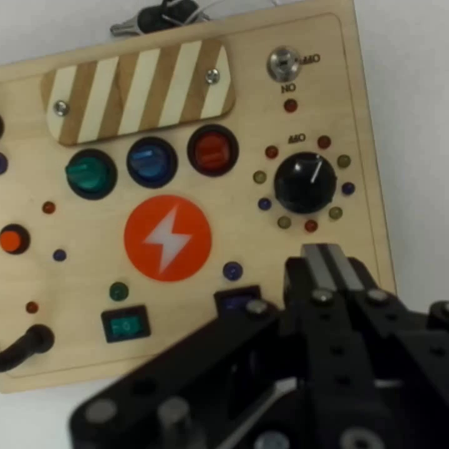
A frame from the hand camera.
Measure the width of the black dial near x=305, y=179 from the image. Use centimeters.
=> It's about 2.6 centimeters across.
